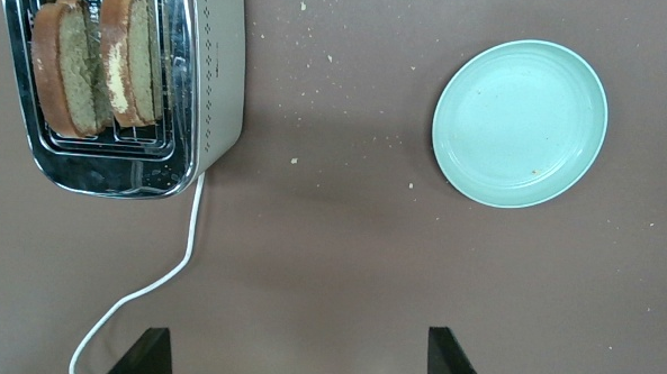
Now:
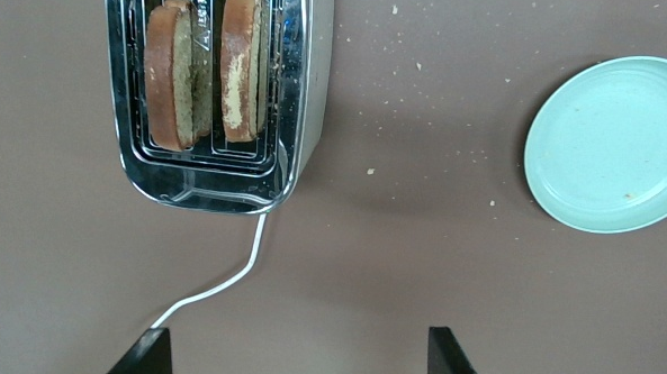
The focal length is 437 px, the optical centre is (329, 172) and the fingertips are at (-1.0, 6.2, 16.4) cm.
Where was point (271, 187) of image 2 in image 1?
[173, 170]
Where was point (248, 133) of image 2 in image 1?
[137, 117]
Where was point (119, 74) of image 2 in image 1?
[22, 70]
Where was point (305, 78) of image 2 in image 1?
[195, 66]
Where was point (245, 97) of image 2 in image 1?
[128, 82]
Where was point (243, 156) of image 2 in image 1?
[144, 142]
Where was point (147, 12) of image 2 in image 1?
[39, 10]
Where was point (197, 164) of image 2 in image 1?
[102, 152]
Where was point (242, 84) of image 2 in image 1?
[122, 71]
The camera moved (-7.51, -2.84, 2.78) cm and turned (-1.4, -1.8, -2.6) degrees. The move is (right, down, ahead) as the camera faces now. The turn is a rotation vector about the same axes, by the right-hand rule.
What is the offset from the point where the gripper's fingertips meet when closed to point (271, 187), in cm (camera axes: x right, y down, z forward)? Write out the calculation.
Match in image 1: (173, 170)
Lens distortion: small
Corrected for the turn = (173, 170) rotated by (1.4, 1.8, 2.6) degrees = (189, 153)
Disparity in x = 189 - 271 = -82 px
Pixels from centre = 189 - 329 = -140 px
Depth = (focal length * move right - pixels from centre * move ahead) / disparity = (437 * (-7.51) - (-140) * 2.78) / (-82) = (-3281.87 - (-389.2)) / (-82) = -2892.67 / (-82) = 35.3 cm
Right of the camera = (x - centre x) * depth / focal length = (271 - 329) * 35.3 / 437 = -4.7 cm
Down from the camera = (y - centre y) * depth / focal length = (187 - 172) * 35.3 / 437 = 1.2 cm
From the fingertips = (right, down, depth) - fingertips = (-4.7, 1.2, 35.3) - (-1.0, 6.2, 16.4) = (-3.7, -5.0, 18.9) cm
Between the fingers? no
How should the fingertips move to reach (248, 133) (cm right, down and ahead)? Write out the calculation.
Match in image 1: (137, 117)
Lens distortion: small
Corrected for the turn = (137, 117) rotated by (1.4, 1.8, 2.6) degrees = (155, 99)
Disparity in x = 155 - 248 = -93 px
Pixels from centre = 155 - 329 = -174 px
Depth = (focal length * move right - pixels from centre * move ahead) / disparity = (437 * (-7.51) - (-174) * 2.78) / (-93) = (-3281.87 - (-483.72)) / (-93) = -2798.15 / (-93) = 30.1 cm
Right of the camera = (x - centre x) * depth / focal length = (248 - 329) * 30.1 / 437 = -5.6 cm
Down from the camera = (y - centre y) * depth / focal length = (133 - 172) * 30.1 / 437 = -2.7 cm
From the fingertips = (right, down, depth) - fingertips = (-5.6, -2.7, 30.1) - (-1.0, 6.2, 16.4) = (-4.6, -8.9, 13.7) cm
Between the fingers? no
